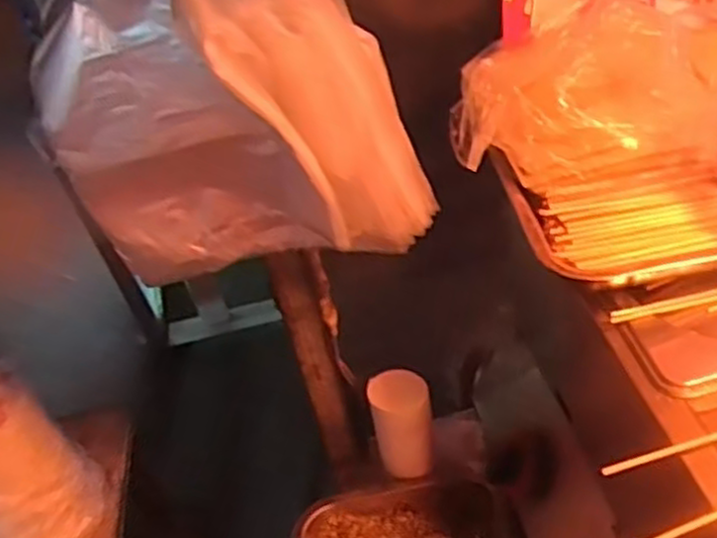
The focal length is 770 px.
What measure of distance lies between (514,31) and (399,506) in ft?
1.382

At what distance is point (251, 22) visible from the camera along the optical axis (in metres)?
0.431

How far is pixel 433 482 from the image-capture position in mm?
701

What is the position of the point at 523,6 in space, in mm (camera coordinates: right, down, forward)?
(130, -201, 604)

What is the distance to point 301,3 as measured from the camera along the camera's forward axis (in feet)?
1.371

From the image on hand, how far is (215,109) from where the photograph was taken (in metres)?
0.497

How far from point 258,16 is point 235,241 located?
17.1cm

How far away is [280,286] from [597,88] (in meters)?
0.286

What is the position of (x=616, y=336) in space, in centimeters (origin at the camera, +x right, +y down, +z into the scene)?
(15.7, 4.1, 44.9)

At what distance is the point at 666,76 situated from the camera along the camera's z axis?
0.532 metres

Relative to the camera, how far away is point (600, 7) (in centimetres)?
53.5

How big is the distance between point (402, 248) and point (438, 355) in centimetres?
33.0

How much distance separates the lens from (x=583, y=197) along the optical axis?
509mm

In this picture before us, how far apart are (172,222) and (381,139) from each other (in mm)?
164

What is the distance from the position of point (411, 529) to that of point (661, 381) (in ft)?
1.101

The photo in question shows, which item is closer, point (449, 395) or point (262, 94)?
point (262, 94)

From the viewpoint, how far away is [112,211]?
0.521 metres

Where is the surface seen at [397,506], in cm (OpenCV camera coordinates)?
(3.6, 21.9, 69.7)

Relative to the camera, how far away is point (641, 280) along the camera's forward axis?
466 mm
